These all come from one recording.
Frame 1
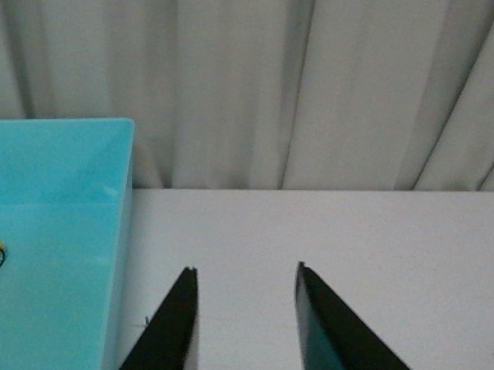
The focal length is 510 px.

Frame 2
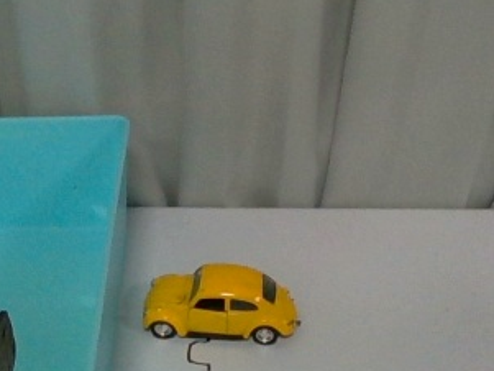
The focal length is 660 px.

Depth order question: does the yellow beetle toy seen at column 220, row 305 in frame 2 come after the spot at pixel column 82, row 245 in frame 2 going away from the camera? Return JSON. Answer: {"answer": false}
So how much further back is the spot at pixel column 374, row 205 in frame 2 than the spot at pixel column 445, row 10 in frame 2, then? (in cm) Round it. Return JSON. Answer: {"answer_cm": 12}
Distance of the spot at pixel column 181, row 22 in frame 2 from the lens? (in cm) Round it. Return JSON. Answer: {"answer_cm": 50}
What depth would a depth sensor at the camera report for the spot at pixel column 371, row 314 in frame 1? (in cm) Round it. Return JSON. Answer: {"answer_cm": 46}
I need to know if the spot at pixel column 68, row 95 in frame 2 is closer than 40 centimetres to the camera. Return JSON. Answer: {"answer": false}
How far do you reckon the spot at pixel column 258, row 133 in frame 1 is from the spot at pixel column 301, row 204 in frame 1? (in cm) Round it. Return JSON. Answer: {"answer_cm": 9}
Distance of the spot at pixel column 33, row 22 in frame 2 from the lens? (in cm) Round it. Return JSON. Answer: {"answer_cm": 48}
